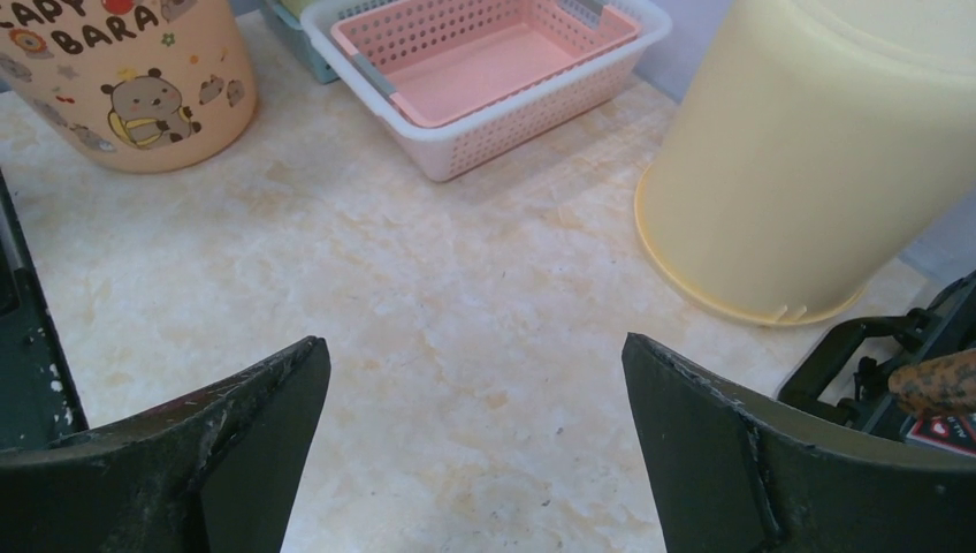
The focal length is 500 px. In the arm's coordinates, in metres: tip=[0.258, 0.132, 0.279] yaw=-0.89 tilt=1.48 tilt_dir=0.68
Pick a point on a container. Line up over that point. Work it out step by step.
Container: pixel (811, 166)
Going straight down, the gripper lands at: (461, 513)
Offset right in the image ≈ 0.222 m
Offset up in the image ≈ 0.178 m
Image right, in the arm's axes = (cos(yaw), sin(yaw)) = (cos(-0.89), sin(-0.89)) = (0.629, -0.777)
Image up, in the arm's axes = (-sin(yaw), cos(yaw)) = (0.777, 0.629)
Move = offset right * image right + offset up * image up = 0.222 * (0.629, -0.777) + 0.178 * (0.777, 0.629) = (0.278, -0.061) m
Target = tip + move = (0.258, 0.132) + (0.278, -0.061) = (0.536, 0.071) m
Distance to move = sqrt(0.278^2 + (-0.061)^2) = 0.285 m
Already lined up (within 0.02 m)? 0.285 >= 0.02, so no
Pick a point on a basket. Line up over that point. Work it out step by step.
Basket: pixel (449, 149)
Going straight down, the gripper lands at: (461, 513)
Offset right in the image ≈ -0.023 m
Offset up in the image ≈ 0.310 m
Image right, in the arm's axes = (cos(yaw), sin(yaw)) = (cos(-0.89), sin(-0.89)) = (0.629, -0.777)
Image up, in the arm's axes = (-sin(yaw), cos(yaw)) = (0.777, 0.629)
Move = offset right * image right + offset up * image up = -0.023 * (0.629, -0.777) + 0.310 * (0.777, 0.629) = (0.226, 0.213) m
Target = tip + move = (0.258, 0.132) + (0.226, 0.213) = (0.484, 0.345) m
Distance to move = sqrt(0.226^2 + 0.213^2) = 0.311 m
Already lined up (within 0.02 m)? 0.311 >= 0.02, so no
